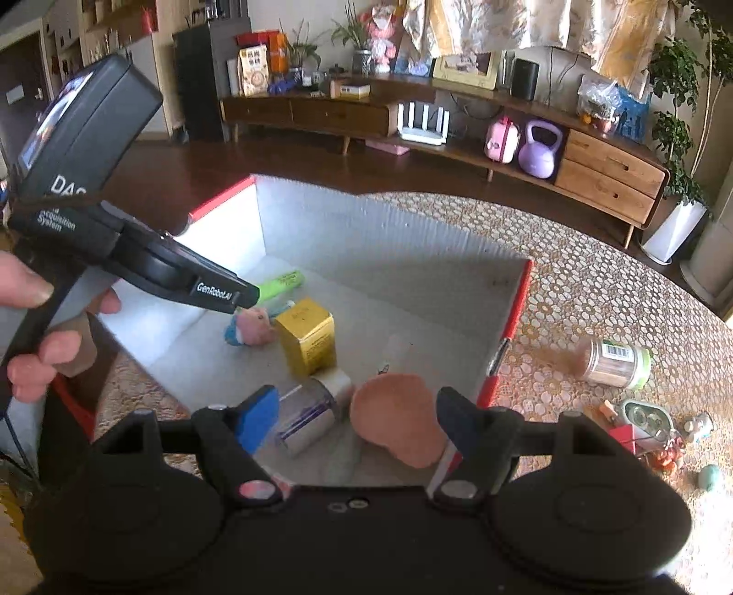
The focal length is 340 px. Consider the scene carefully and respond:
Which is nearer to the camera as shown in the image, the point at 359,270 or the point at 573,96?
the point at 359,270

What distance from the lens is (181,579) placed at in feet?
0.11

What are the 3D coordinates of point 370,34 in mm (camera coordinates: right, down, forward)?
(56, -1475, 1367)

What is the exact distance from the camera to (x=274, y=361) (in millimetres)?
295

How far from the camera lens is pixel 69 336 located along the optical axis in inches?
5.00

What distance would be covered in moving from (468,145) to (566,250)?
1.38 m

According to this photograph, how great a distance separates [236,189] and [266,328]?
0.14m

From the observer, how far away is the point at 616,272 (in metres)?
0.40

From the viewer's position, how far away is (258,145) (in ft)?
6.41

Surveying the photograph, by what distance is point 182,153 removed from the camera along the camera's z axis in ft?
6.62

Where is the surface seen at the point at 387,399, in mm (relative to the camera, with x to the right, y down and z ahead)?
(19, 60, 229)

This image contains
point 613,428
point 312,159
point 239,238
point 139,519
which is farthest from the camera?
point 312,159

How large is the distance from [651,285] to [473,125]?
5.080 feet

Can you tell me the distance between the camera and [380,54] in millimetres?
1440

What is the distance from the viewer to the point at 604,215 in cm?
144.2

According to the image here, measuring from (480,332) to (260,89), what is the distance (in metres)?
2.16

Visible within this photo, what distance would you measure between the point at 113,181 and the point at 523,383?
8.729 ft

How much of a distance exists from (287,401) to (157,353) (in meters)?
0.16

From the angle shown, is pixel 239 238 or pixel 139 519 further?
pixel 239 238

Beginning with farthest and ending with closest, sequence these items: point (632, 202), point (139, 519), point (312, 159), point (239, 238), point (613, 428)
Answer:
point (312, 159) > point (632, 202) > point (239, 238) > point (613, 428) > point (139, 519)

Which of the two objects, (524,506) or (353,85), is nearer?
(524,506)

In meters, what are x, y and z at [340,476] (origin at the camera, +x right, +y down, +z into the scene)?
(-0.015, 0.118, 0.226)

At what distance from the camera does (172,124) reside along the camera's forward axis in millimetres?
2146
